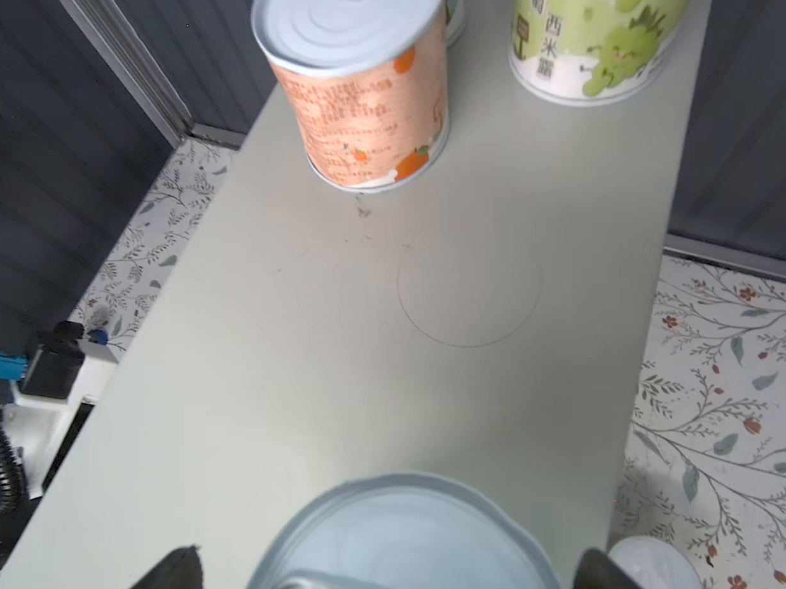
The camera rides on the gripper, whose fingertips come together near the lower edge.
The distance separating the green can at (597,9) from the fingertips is 0.198 m.
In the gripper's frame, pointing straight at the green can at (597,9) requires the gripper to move up.
